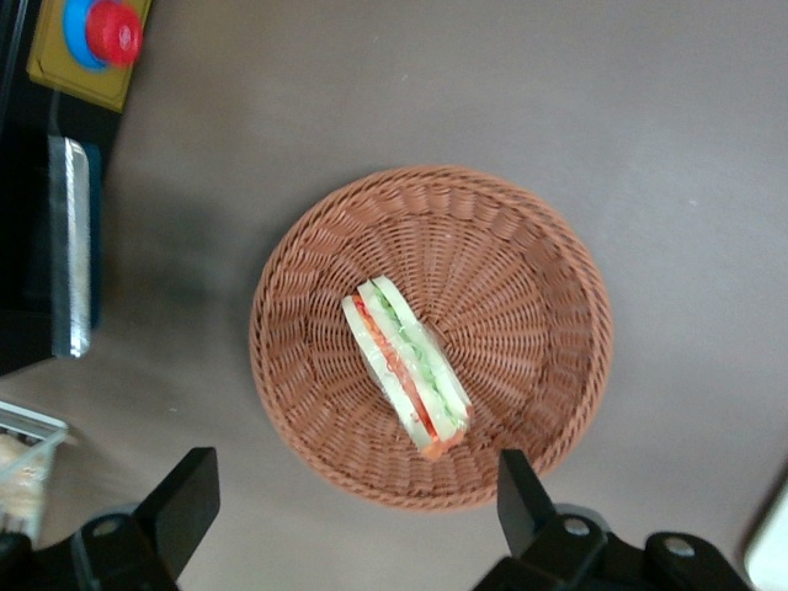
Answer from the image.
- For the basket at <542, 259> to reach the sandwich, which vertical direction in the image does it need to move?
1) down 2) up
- 1) down
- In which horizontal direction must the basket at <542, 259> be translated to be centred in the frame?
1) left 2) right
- 1) left
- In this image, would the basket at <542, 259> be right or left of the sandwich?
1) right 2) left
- 1) right
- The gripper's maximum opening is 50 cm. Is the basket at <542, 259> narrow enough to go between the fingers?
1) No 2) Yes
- 2) Yes
